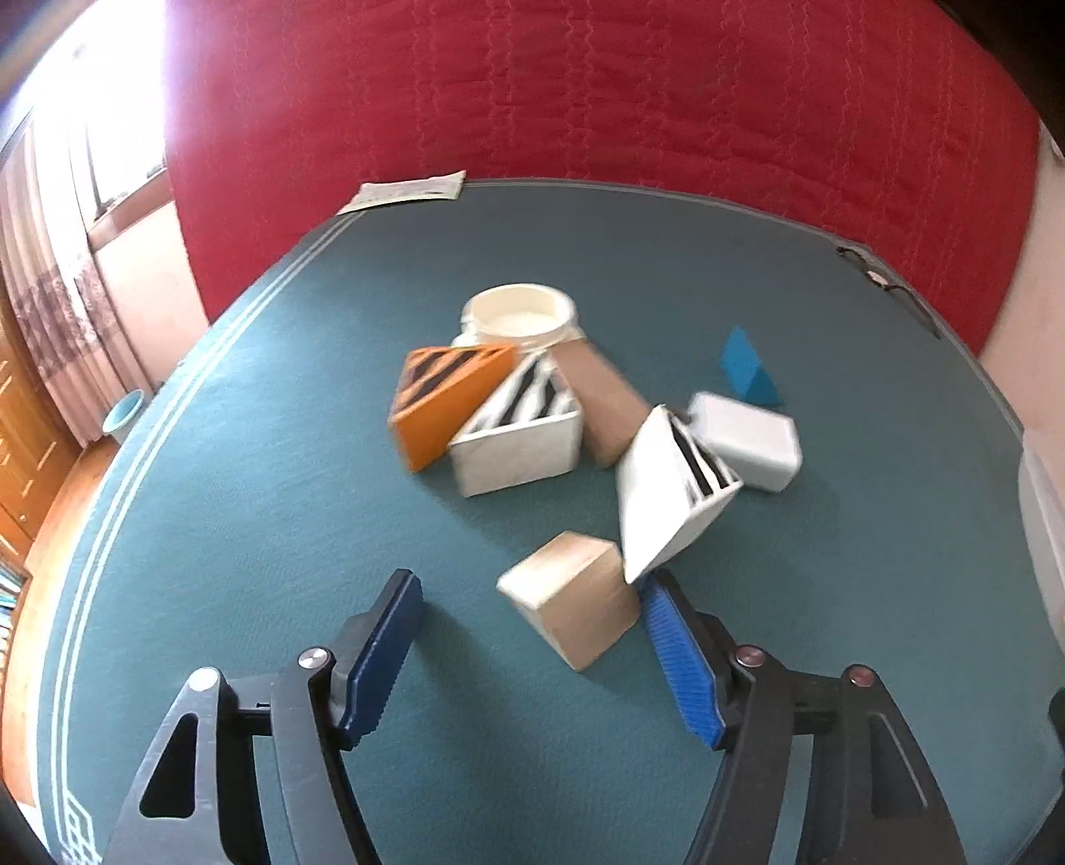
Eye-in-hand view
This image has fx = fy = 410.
Is the plain wooden block @ x=573, y=599's width under 6 cm?
Yes.
Tell me the distance from the viewpoint to the white charger.
14.0 cm.
The white striped prism @ x=520, y=440 and the orange striped wedge @ x=445, y=400: distance?
3.2 cm.
Can you tell me whether the orange striped wedge @ x=445, y=400 or the cream lid is closer to the camera?
The orange striped wedge.
Looking at this photo, what's the depth of the paper slip?
40.8 cm.
which one closer to camera, the blue wedge @ x=748, y=373 or the white striped prism?
The white striped prism.
